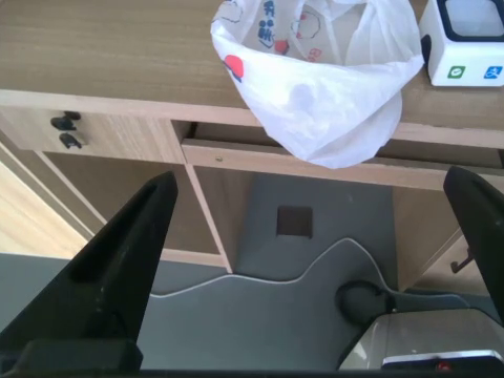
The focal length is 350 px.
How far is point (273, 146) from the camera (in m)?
0.528
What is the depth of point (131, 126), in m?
0.495
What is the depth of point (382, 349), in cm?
72.7
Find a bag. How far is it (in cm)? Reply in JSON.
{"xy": [308, 85], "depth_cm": 33.8}
